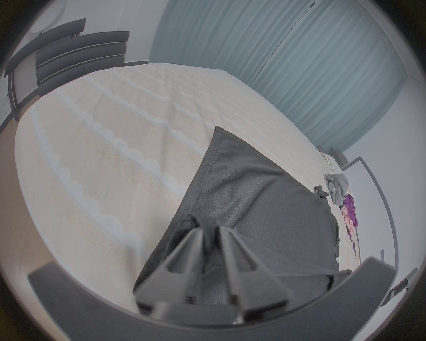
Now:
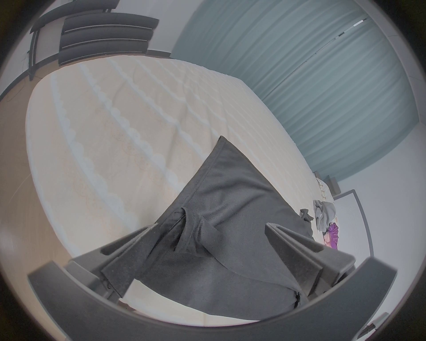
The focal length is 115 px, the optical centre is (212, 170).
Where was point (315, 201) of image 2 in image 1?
[325, 176]
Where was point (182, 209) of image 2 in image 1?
[189, 216]
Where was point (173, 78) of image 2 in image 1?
[154, 80]
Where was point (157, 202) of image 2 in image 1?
[159, 214]
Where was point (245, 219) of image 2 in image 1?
[262, 211]
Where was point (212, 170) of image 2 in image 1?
[214, 164]
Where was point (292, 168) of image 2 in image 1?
[296, 146]
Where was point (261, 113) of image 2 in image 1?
[252, 98]
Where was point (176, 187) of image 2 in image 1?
[178, 192]
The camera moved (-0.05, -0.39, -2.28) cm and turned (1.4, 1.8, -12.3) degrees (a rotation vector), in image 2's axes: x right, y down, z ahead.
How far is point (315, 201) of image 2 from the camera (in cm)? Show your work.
In image 1: (325, 176)
Lens distortion: too large to triangulate
Depth ≈ 57.1 cm
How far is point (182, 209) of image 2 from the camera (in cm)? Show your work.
In image 1: (189, 216)
Lens distortion: small
With the camera's turn undone = (189, 216) rotated by (-1.4, -1.8, 12.3) degrees = (175, 213)
Disparity in x = 175 - 182 = -7 px, too small to triangulate
Depth ≈ 13.9 cm
